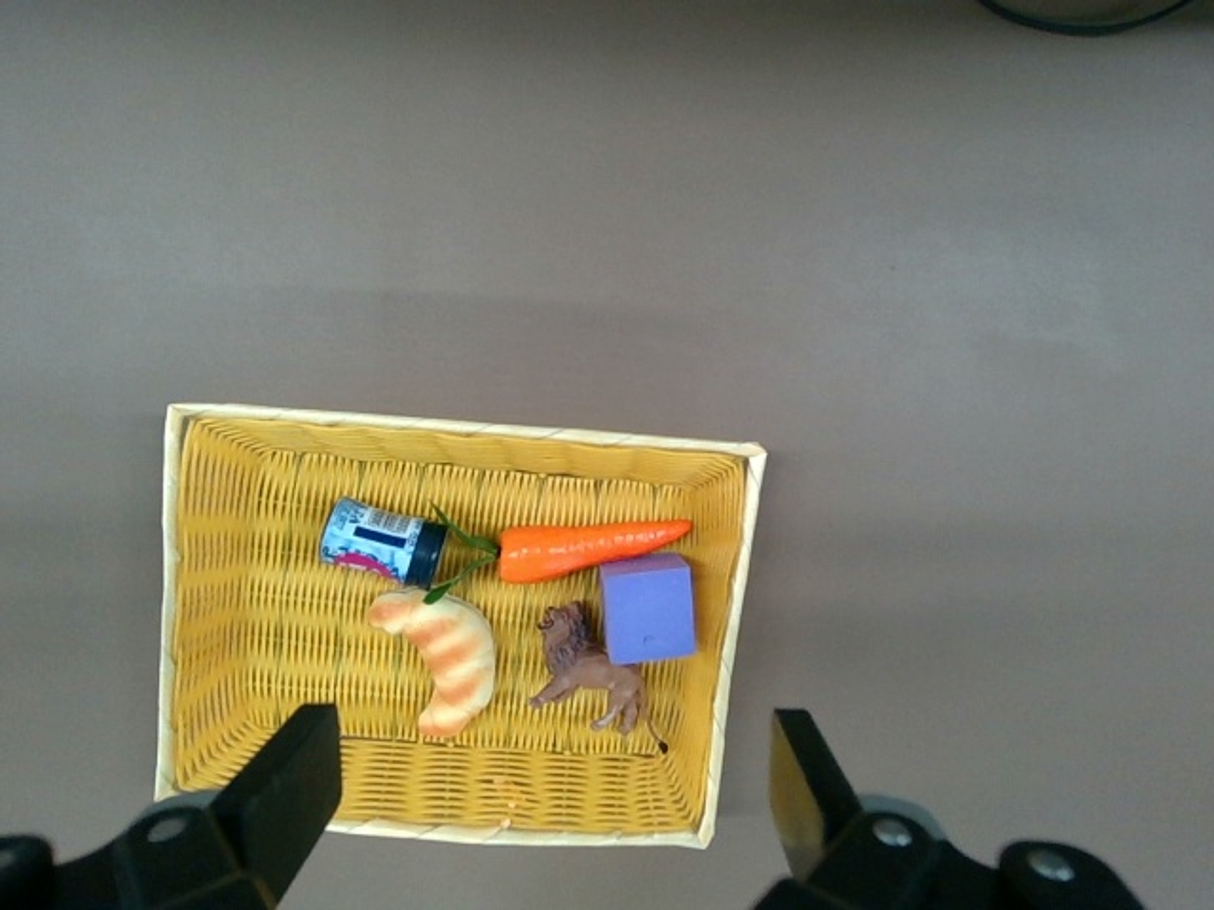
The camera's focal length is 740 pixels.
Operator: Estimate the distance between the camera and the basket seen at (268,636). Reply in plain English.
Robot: It's 54.6 cm away.
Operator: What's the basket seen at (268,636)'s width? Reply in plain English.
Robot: Somewhere near 36.9 cm.
